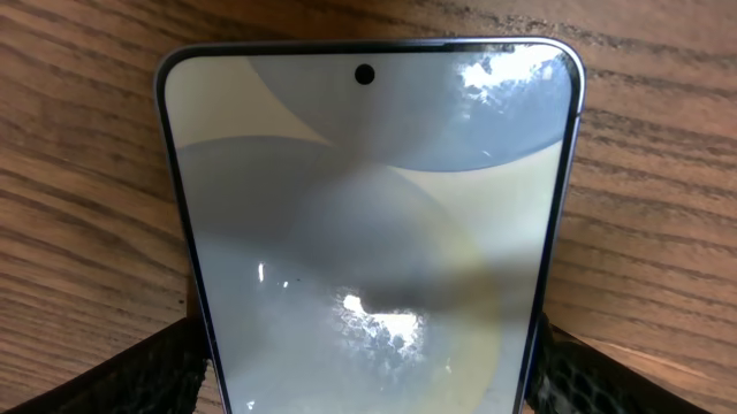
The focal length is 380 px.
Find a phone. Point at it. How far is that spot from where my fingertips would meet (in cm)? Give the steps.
Where the fingertips would meet: pixel (365, 339), depth ≈ 9.5 cm
Phone: pixel (370, 154), depth ≈ 6.9 cm
Forward = object depth − fingertip depth = 6.9 − 9.5 = -2.6 cm
Right of the fingertips ≈ 0.1 cm
Down from the fingertips ≈ -4.3 cm
Total distance = √(forward² + right² + down²) = √((-2.6)² + 0.1² + (-4.3)²) = 5.0 cm
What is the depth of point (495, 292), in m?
0.080
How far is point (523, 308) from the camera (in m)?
0.082
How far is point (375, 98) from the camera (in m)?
0.066
